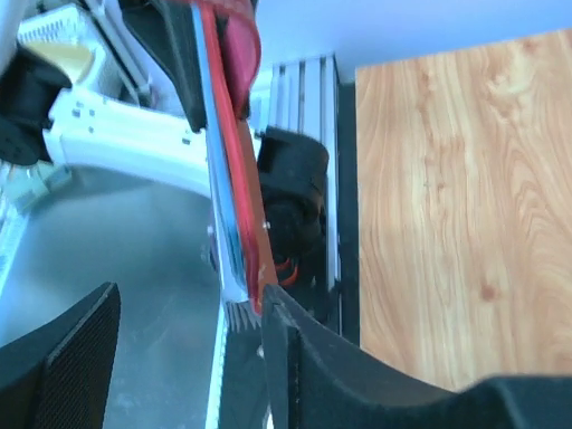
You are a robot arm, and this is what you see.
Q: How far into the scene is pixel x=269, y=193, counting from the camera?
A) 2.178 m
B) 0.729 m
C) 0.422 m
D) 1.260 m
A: C
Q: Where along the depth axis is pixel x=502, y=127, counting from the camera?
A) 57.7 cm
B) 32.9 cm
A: A
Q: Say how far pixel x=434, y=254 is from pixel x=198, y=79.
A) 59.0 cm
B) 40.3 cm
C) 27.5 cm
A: B
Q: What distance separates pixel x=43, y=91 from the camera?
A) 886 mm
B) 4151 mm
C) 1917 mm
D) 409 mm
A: D
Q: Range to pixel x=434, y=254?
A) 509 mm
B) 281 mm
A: A
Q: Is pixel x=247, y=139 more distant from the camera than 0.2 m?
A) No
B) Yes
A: A
